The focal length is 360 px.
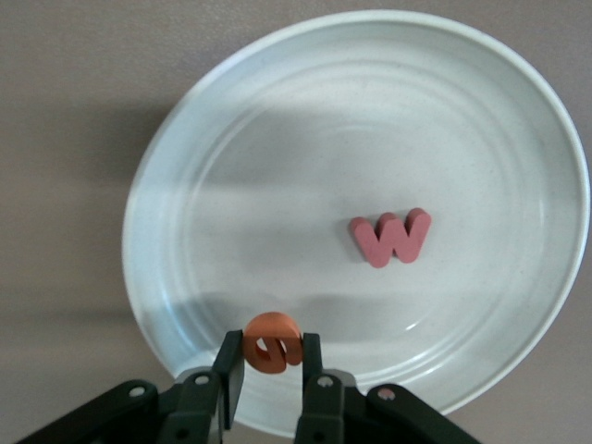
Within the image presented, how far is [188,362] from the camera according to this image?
0.552 feet

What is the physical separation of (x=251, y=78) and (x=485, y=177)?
4.41 inches

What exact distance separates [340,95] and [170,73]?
0.070m

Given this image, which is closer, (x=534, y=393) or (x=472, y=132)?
(x=472, y=132)

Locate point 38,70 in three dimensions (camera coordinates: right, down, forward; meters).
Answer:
(-0.103, -0.061, 0.140)

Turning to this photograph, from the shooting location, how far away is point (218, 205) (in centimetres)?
15.9

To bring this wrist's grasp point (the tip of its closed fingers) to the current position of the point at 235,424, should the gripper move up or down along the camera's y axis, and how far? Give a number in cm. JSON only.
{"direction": "down", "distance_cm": 6.1}

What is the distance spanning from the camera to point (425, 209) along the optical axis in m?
0.168

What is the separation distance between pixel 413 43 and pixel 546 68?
7.0 cm

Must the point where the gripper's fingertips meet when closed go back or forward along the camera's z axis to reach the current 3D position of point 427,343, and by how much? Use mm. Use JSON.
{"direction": "forward", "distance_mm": 27}

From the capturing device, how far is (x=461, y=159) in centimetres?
16.0

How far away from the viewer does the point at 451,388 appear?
0.187 m

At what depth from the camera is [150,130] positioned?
0.497ft

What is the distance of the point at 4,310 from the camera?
0.577ft

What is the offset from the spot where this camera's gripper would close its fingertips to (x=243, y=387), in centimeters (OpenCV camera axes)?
(-1.7, 2.4, 1.8)

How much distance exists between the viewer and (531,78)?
0.128 m

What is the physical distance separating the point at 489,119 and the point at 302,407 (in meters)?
0.133

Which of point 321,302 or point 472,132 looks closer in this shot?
point 472,132

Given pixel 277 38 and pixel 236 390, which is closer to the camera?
pixel 277 38

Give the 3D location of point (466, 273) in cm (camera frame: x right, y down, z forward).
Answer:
(8.5, 2.5, 18.1)

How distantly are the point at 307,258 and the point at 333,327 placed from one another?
43mm

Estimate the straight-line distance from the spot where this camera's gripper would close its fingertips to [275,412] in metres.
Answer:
0.043

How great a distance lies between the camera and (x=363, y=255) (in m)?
0.174

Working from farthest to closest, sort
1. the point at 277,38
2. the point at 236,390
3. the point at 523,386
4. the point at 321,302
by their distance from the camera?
the point at 523,386, the point at 321,302, the point at 236,390, the point at 277,38

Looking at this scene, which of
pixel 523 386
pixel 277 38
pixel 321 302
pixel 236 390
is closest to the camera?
pixel 277 38

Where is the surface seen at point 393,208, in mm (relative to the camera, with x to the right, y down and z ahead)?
(44, -7, 167)

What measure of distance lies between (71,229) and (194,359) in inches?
3.28
